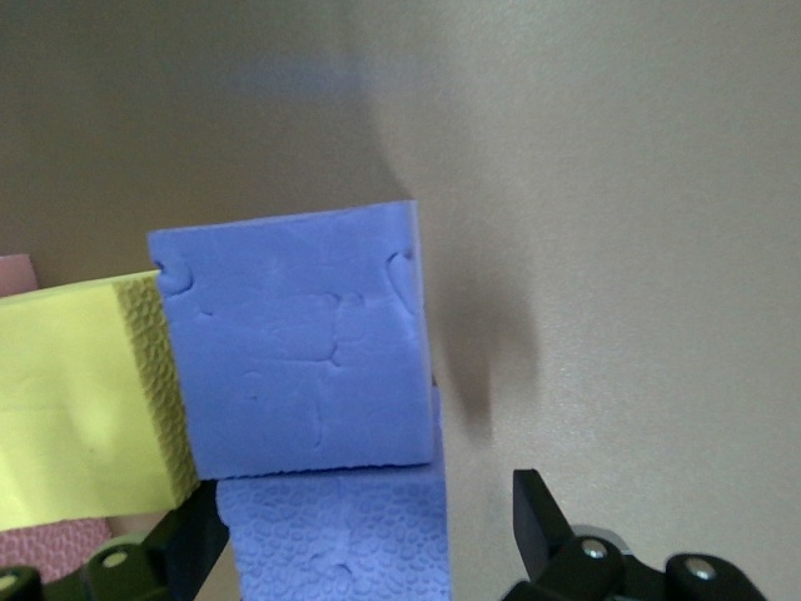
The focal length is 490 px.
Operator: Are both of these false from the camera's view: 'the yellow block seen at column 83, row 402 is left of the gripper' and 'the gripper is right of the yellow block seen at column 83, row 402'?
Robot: no
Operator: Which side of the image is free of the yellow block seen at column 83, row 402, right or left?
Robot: right
